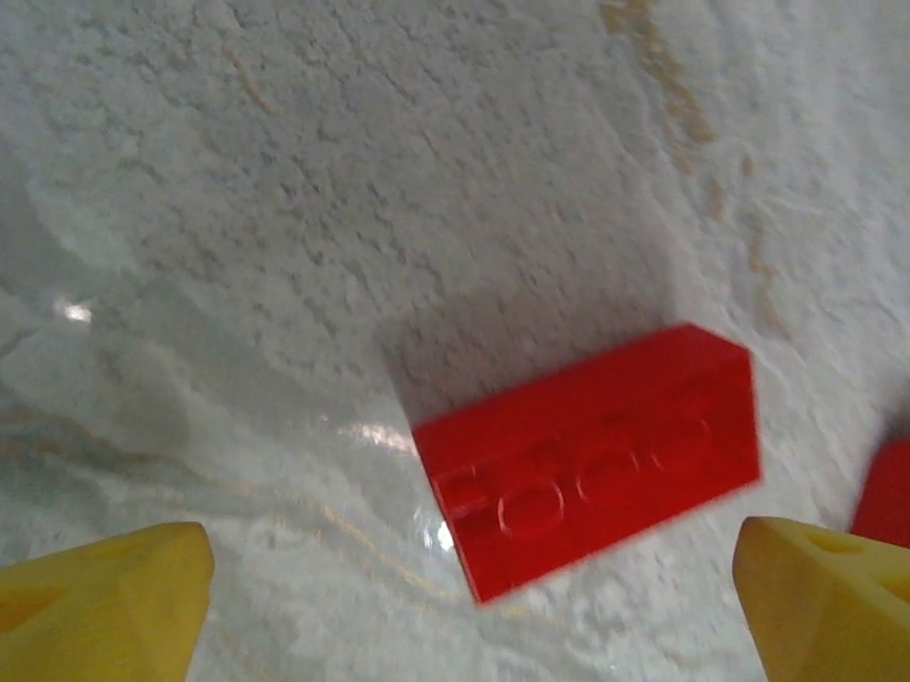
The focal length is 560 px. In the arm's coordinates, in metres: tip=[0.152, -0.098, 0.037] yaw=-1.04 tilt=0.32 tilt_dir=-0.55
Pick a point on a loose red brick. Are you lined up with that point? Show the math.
Loose red brick: pixel (590, 455)
Spot straight below the gripper: (456, 522)
Gap right in the image ≈ 0.026 m
Gap up in the image ≈ 0.010 m
Image right, in the arm's axes = (cos(yaw), sin(yaw)) = (cos(-1.04), sin(-1.04)) = (0.506, -0.862)
Image up, in the arm's axes = (-sin(yaw), cos(yaw)) = (0.862, 0.506)
Move = gap right · image right + gap up · image up = 0.026 · (0.506, -0.862) + 0.010 · (0.862, 0.506) = (0.022, -0.017) m
Target = tip + move = (0.152, -0.098) + (0.022, -0.017) = (0.174, -0.115) m
Length of the move = √(0.022² + (-0.017)²) = 0.028 m
Lined up (within 0.02 m)? 0.028 ≥ 0.02, so no
